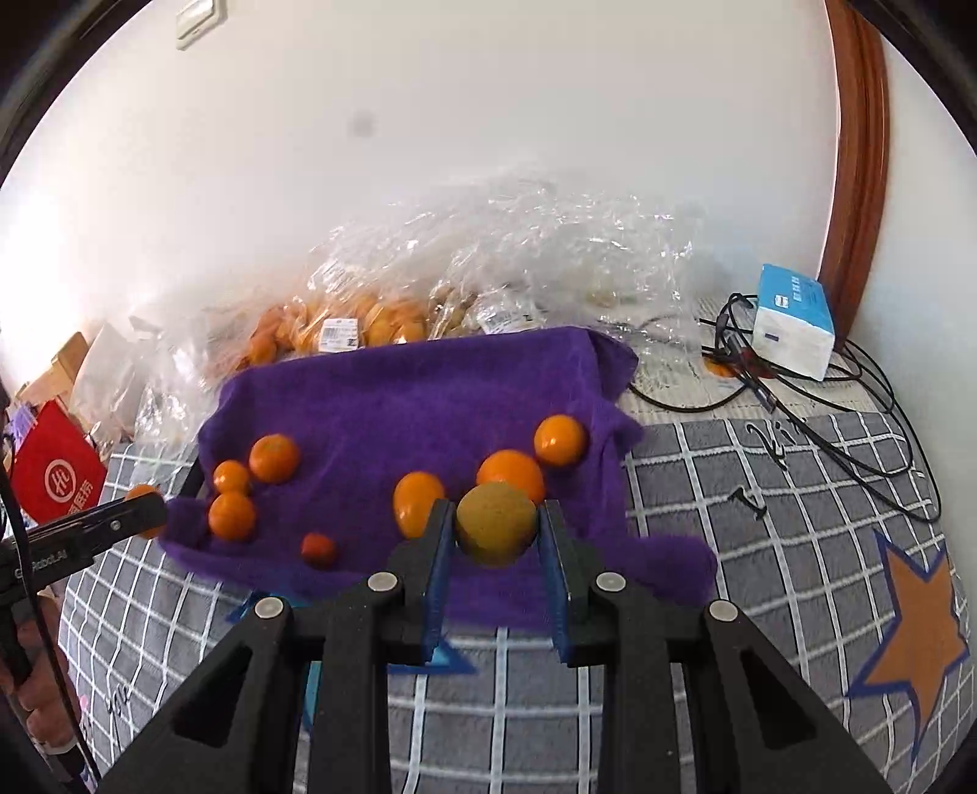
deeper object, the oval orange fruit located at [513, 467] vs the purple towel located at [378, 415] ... purple towel
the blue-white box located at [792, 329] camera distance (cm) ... 26
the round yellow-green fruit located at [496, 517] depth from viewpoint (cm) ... 11
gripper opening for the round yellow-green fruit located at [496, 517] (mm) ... 26
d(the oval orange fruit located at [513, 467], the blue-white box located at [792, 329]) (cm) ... 29
